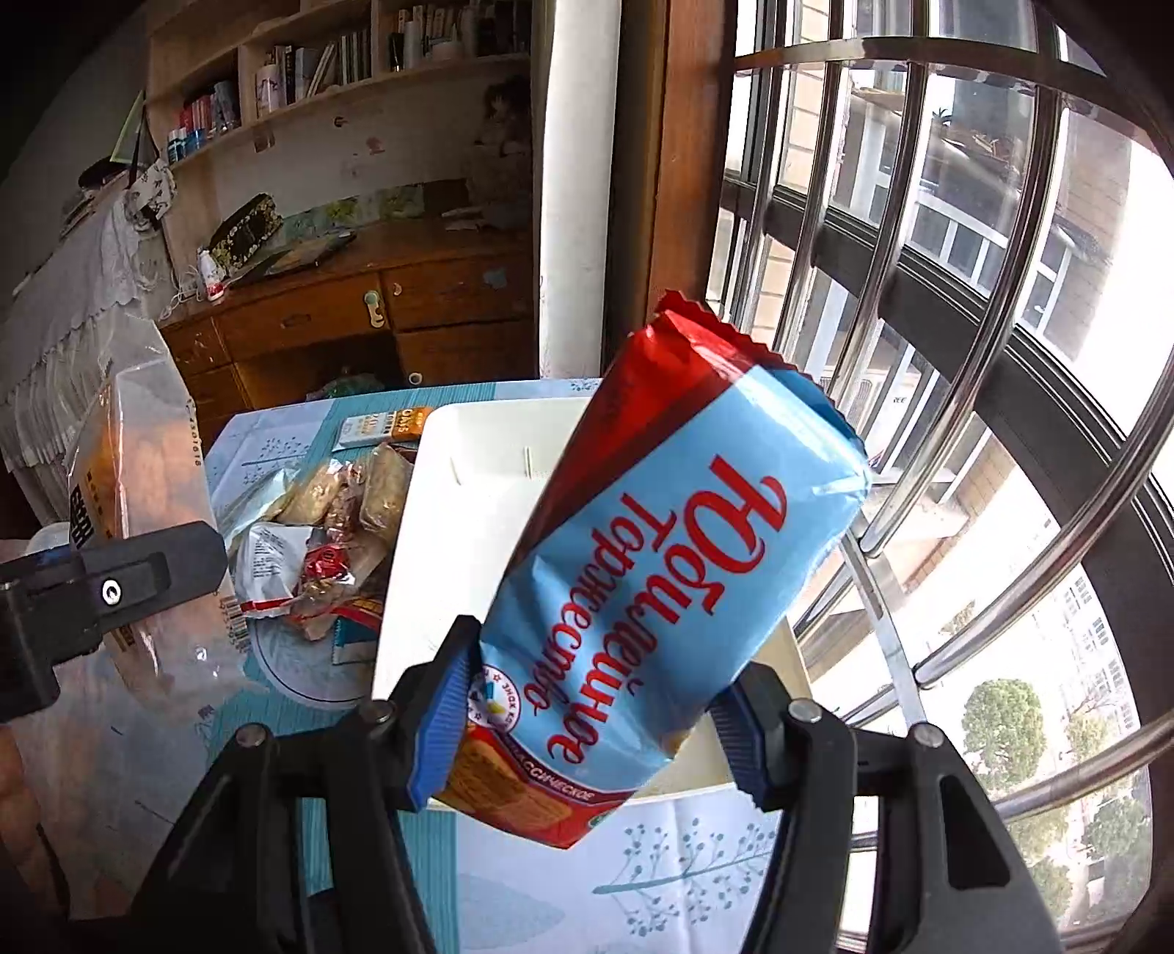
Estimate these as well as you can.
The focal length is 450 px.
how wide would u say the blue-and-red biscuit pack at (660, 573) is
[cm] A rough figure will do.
About 5 cm.

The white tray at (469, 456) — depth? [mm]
About 414 mm.

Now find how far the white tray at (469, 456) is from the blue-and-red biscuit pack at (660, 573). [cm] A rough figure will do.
About 36 cm.

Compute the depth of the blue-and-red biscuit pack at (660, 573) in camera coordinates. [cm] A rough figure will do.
About 8 cm.

